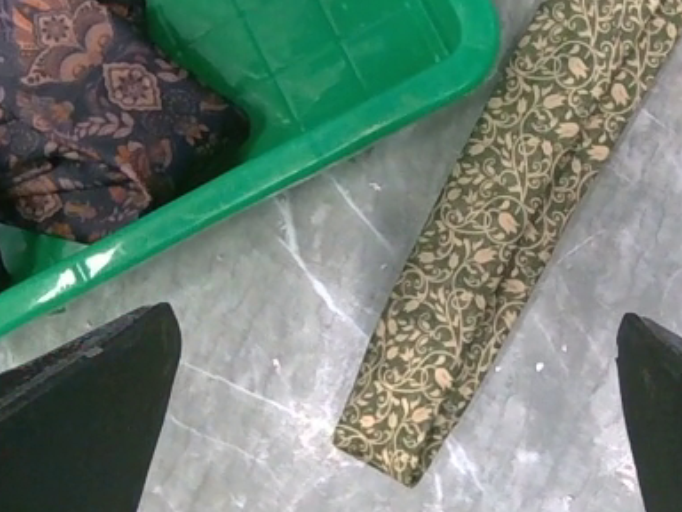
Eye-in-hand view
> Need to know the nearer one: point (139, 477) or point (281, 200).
point (139, 477)
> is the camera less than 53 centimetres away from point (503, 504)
yes
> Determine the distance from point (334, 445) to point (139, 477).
14.5 centimetres
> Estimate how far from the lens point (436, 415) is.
26.4 centimetres
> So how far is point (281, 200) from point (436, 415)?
9.8 centimetres
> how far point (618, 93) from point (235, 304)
16.2 centimetres
